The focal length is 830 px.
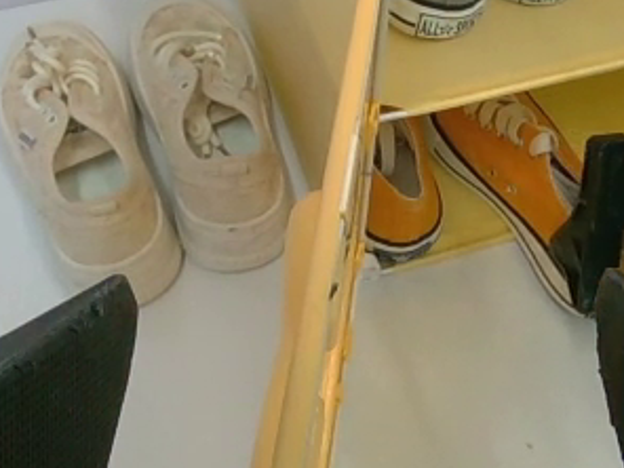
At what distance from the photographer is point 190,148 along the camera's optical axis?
1.744 feet

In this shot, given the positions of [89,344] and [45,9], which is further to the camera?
[45,9]

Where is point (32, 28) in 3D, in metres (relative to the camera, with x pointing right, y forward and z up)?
(-0.209, 0.625, 0.155)

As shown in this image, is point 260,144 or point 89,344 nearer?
point 89,344

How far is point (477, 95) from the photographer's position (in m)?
0.442

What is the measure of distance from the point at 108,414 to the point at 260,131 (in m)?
0.426

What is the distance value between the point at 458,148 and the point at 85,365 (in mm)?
459

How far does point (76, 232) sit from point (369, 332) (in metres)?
0.192

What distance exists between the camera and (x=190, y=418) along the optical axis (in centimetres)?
50.9

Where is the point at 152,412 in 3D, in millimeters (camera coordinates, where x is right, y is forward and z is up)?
(-95, 512, -107)

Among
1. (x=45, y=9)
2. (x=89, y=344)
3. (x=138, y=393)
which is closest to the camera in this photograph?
(x=89, y=344)

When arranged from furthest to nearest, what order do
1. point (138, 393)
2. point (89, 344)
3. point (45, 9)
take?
point (45, 9) → point (138, 393) → point (89, 344)

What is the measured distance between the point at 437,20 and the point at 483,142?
12.6 centimetres

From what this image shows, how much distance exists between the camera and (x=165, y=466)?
0.493 meters

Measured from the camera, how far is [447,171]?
0.585 metres

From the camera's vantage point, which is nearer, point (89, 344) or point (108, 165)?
point (89, 344)

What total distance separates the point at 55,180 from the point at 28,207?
0.291 ft

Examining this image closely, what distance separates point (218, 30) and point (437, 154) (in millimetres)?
188

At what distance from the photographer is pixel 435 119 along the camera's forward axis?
56.3 centimetres

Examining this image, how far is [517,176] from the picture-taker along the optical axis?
540mm

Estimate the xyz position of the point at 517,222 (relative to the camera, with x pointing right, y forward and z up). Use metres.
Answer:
(0.138, 0.549, 0.008)

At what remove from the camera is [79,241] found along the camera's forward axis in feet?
1.677

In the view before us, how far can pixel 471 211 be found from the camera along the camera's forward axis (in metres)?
0.583
